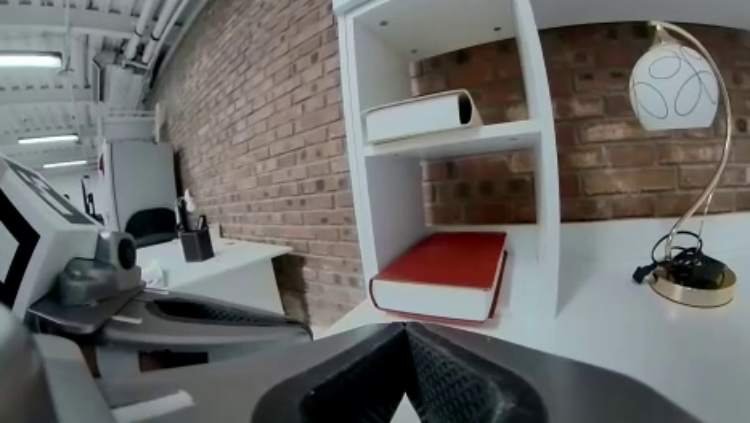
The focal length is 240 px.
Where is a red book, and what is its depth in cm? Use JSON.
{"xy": [448, 269], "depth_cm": 34.0}
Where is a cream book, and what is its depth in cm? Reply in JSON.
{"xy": [423, 116], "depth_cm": 30.9}
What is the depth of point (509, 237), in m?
0.51
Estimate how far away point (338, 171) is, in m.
0.80
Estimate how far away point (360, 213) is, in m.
0.39
